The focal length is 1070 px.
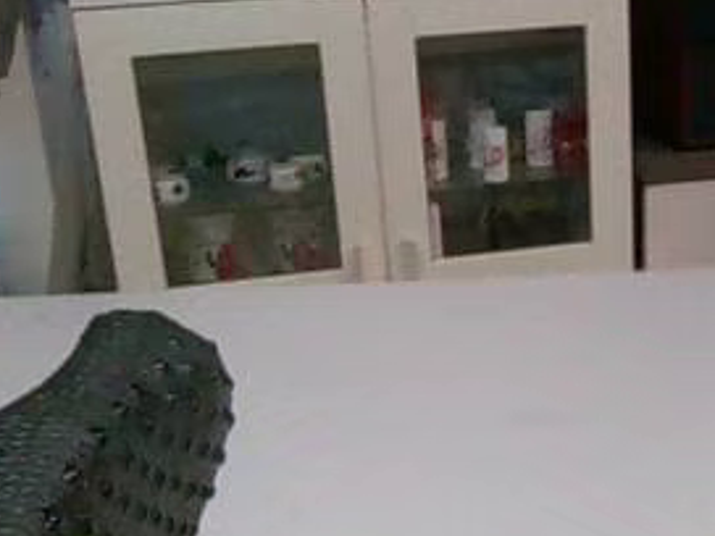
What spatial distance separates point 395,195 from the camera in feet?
3.98

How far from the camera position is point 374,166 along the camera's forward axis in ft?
3.96

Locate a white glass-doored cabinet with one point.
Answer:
[364, 132]

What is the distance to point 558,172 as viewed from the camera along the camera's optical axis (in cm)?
122.8

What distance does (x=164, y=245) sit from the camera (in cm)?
124.2

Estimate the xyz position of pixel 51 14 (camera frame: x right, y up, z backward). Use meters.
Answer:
(-0.378, 0.318, -1.395)

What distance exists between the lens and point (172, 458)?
9.2 cm

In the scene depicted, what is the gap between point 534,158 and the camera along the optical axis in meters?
1.23

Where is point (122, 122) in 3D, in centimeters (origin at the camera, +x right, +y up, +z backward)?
(-24.7, 15.6, -118.2)

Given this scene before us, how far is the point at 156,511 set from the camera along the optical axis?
0.09 metres

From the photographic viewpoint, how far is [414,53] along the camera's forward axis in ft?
3.84
